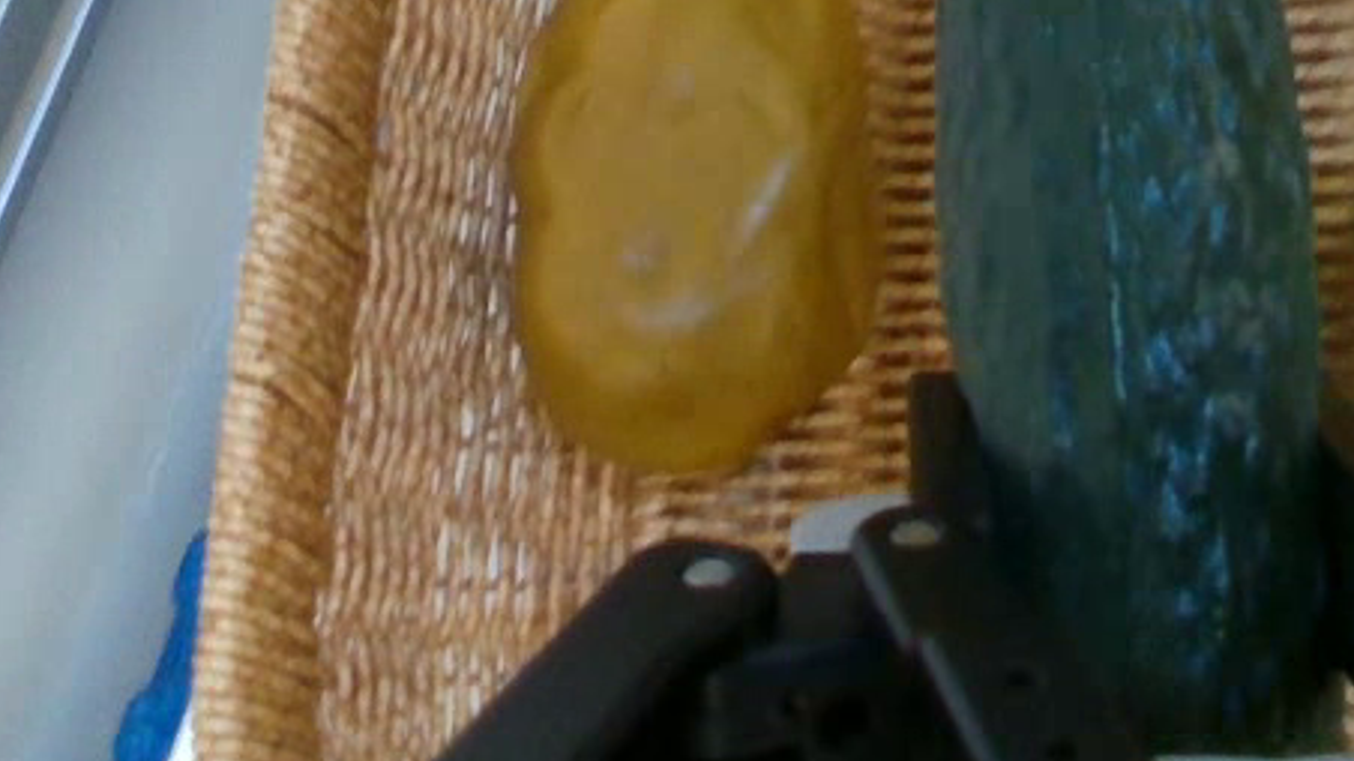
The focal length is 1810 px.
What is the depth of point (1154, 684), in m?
0.148
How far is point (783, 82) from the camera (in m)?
0.276
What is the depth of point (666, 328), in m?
0.272
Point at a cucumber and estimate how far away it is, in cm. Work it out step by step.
Location: (1121, 136)
Opposite edges: (937, 106), (1293, 82)
Size in pixels = √((1293 − 937)² + (106 − 82)²) = 357 px
Actual size ≈ 3.2 cm
Depth = focal length × actual size ÷ size in pixels = 1810 × 3.2 ÷ 357 = 16.2 cm
